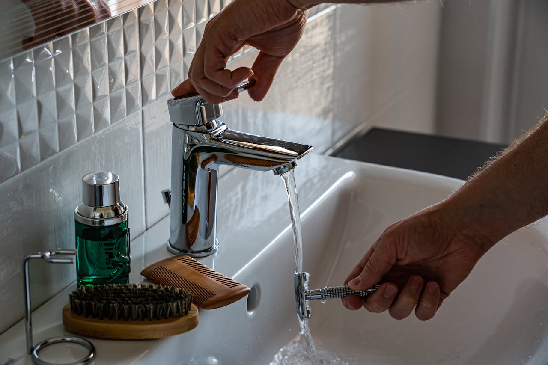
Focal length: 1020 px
Estimate the distance between the camera and the green glass bottle. In millimetres, please.
800 millimeters, roughly.
In terms of distance from the camera, does the silver bottle cap @ (x=101, y=200) exceed the point at (x=158, y=167)?
no
how far away is the beard brush from the camera in this shot
In millimetres, please.
The depth is 772 millimeters.
What distance is the wooden comb from the camera at? In millimetres, please.
About 845 millimeters from the camera.
Is the point at (x=378, y=294) farther from the camera than the point at (x=342, y=249)?
no
